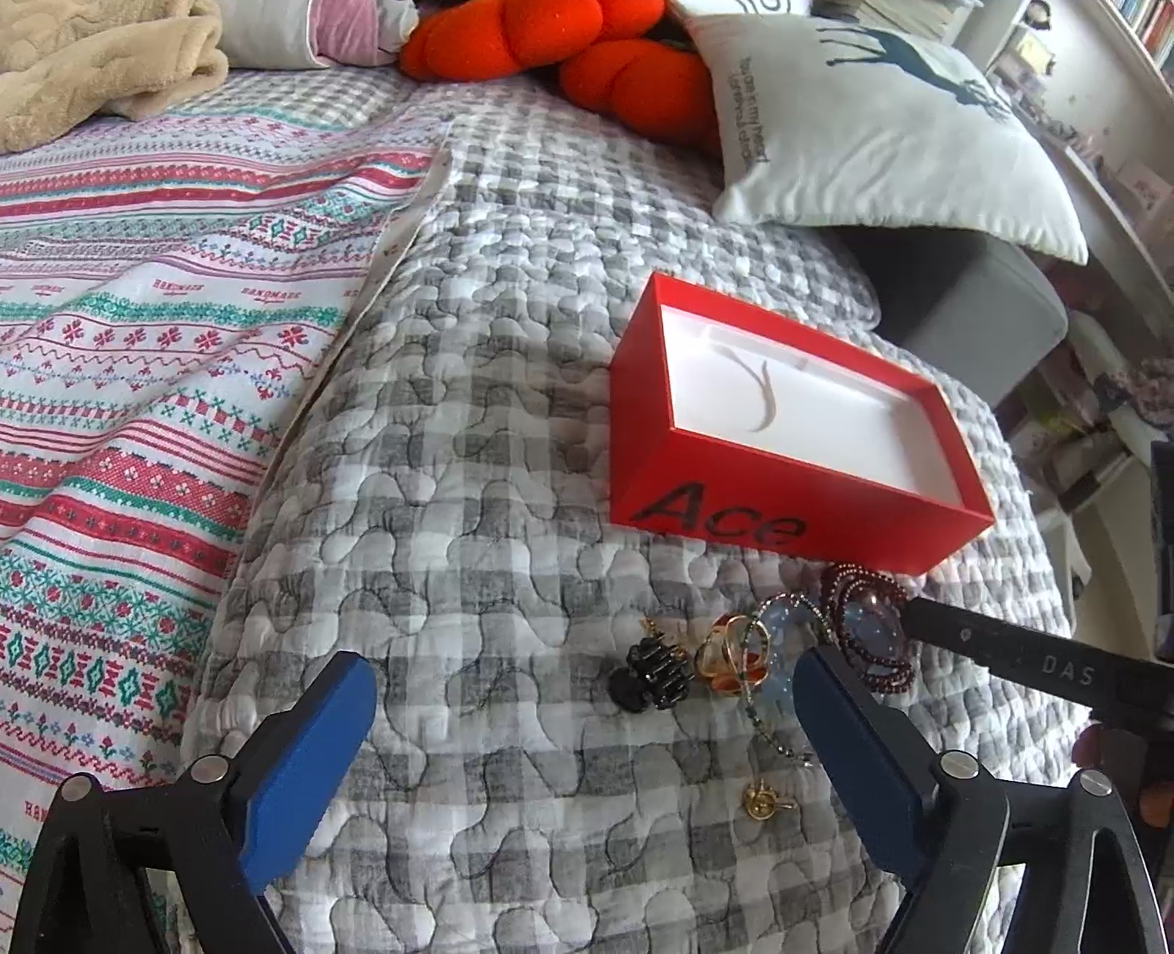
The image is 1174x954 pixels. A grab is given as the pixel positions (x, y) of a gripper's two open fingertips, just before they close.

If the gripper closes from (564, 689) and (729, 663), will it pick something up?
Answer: No

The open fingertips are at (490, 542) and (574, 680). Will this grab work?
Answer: No

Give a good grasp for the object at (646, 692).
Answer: [[639, 622], [657, 740]]

